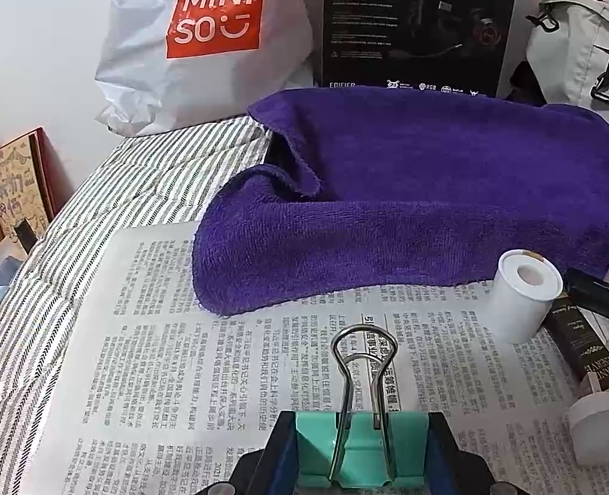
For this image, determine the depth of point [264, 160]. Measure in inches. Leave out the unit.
7.9
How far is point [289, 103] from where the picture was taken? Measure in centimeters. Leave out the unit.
28.2
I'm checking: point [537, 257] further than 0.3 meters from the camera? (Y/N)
N
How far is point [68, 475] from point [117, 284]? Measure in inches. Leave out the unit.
4.1
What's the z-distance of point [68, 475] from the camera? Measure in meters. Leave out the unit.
0.102
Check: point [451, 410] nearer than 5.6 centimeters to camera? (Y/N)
N
